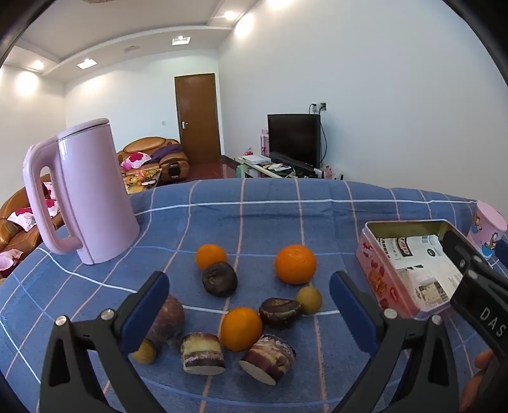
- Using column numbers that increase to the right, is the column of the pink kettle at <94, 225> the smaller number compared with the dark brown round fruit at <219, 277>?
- Yes.
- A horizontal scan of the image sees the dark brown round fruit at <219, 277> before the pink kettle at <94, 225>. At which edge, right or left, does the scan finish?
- Left.
